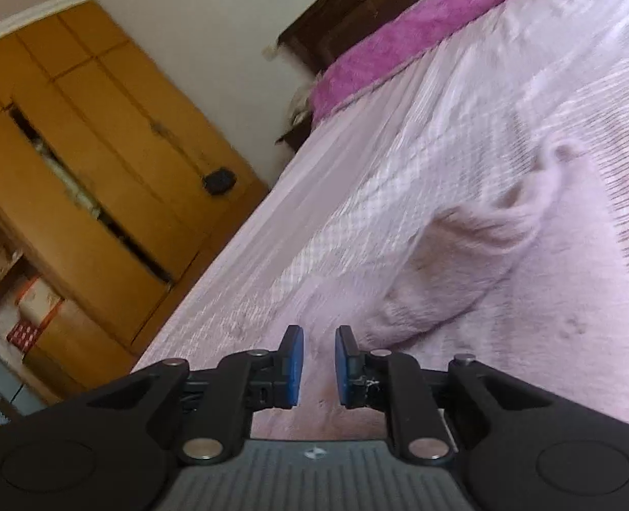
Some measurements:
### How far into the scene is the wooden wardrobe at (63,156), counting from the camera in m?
Roughly 1.86 m.

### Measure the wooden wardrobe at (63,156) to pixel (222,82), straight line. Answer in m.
Somewhere around 1.23 m.

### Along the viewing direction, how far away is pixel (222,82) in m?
Depth: 2.48 m.

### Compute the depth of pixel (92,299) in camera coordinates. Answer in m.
About 1.86 m from the camera.

